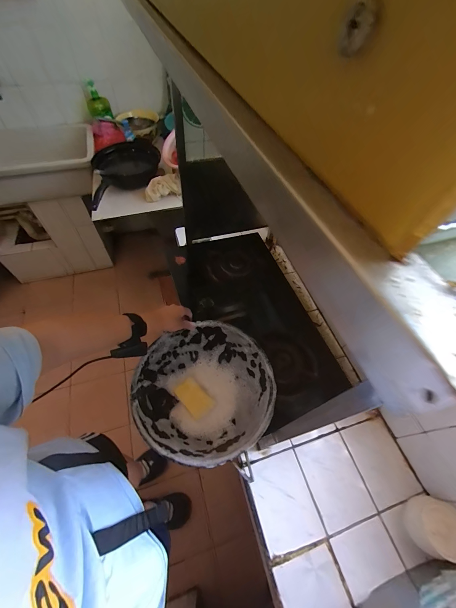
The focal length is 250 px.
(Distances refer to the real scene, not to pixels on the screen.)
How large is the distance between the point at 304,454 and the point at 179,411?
1.226 ft

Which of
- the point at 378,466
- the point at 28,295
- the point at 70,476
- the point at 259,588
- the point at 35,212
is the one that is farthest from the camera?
the point at 28,295

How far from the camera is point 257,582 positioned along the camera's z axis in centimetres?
92.0

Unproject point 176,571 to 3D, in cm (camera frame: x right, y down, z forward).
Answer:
(-19.8, 103.7, 98.4)

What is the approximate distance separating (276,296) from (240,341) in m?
0.256

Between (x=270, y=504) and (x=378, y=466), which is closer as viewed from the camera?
(x=270, y=504)

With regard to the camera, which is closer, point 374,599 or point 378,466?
point 374,599

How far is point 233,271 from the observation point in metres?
0.892

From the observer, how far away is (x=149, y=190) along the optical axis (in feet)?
3.711

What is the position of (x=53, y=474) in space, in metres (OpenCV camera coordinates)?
(-0.256, 0.251, 0.375)

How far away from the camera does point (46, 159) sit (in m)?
1.242

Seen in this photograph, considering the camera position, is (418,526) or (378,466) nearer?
(418,526)

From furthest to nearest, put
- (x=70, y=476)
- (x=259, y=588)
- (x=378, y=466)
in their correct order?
(x=259, y=588)
(x=378, y=466)
(x=70, y=476)

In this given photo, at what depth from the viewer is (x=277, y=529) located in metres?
0.613

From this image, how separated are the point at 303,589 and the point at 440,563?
0.305 metres

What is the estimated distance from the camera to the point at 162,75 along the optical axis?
130.0cm

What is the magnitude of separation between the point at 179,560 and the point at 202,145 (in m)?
1.509

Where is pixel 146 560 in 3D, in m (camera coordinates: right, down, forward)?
(-0.132, 0.415, 0.411)

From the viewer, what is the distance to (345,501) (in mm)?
656

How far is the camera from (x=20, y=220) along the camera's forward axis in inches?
59.63

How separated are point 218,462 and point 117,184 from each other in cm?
114.8

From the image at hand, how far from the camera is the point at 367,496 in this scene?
2.170ft

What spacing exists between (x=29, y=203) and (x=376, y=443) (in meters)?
1.803
